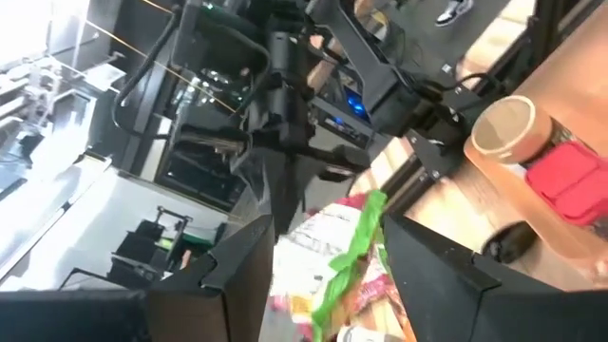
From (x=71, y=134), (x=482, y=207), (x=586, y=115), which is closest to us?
(x=586, y=115)

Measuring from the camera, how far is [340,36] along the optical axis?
0.493 m

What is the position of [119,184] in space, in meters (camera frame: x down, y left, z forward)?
(0.157, 2.677, 4.382)

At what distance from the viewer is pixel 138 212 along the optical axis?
4.272 m

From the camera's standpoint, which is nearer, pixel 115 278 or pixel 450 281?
pixel 450 281

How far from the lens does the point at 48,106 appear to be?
3341mm

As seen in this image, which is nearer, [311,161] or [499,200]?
[311,161]

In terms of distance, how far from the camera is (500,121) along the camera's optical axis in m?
0.281

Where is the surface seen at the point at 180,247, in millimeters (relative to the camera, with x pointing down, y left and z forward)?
(955, 1620, 3976)

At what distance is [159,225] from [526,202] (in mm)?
4412

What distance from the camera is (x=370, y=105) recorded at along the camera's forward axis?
16.64 inches

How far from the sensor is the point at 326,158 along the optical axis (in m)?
0.291

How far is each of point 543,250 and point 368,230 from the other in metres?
0.218

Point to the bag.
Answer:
[334, 256]

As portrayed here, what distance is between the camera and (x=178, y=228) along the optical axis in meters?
4.200

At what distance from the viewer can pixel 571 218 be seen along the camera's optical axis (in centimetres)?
22.4

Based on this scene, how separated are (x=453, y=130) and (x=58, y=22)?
428.4 cm

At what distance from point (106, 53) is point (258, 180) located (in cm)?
502.2
